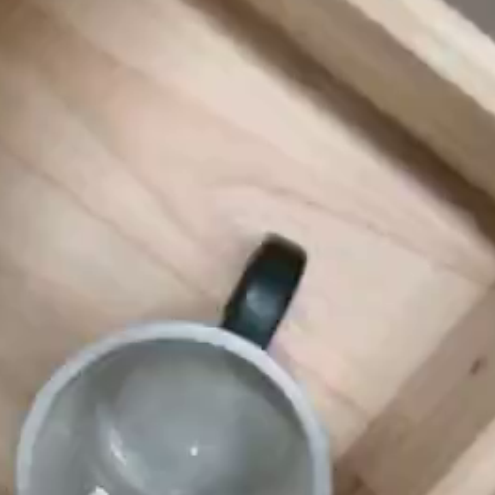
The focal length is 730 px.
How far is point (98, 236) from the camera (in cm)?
29.8
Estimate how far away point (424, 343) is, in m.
0.288
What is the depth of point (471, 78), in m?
0.195
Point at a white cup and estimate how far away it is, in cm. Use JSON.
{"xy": [170, 435], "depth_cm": 28.9}
